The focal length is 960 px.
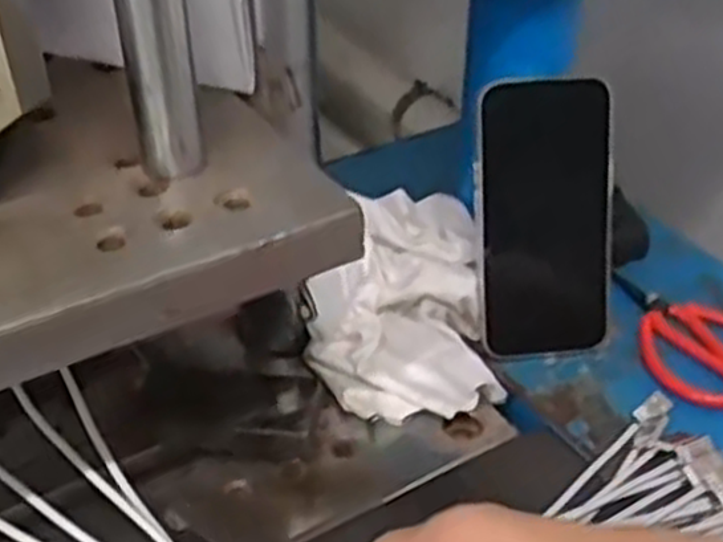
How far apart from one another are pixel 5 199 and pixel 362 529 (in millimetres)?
213

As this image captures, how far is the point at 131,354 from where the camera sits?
0.519 meters

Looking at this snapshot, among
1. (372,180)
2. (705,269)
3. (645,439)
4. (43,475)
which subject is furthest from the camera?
(372,180)

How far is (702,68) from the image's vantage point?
3.304 ft

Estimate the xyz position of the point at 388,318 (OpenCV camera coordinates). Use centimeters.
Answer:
(1.5, 2.8, 53.8)

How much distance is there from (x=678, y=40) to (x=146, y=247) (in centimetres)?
80.9

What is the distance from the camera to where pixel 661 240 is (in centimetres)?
62.7

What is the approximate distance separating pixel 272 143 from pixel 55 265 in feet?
0.345

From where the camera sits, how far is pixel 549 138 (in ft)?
1.681

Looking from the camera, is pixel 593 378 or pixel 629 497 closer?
pixel 629 497

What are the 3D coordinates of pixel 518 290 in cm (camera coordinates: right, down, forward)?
(8.6, 1.2, 52.5)

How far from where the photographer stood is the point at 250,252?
33.4 centimetres

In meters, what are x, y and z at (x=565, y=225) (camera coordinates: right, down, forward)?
(0.111, -0.023, 0.525)

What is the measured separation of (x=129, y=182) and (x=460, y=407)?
8.26 inches

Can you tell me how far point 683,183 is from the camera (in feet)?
3.675

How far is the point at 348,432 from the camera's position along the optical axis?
0.490m

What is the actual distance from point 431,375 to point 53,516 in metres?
0.204

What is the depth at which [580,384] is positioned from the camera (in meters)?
0.512

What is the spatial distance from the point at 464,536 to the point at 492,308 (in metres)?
0.238

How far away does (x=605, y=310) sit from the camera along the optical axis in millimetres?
540

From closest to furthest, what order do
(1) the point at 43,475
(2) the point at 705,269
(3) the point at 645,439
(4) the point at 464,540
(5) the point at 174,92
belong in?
(4) the point at 464,540
(5) the point at 174,92
(1) the point at 43,475
(3) the point at 645,439
(2) the point at 705,269

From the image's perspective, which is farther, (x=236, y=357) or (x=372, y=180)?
(x=372, y=180)

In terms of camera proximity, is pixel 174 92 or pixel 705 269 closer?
pixel 174 92
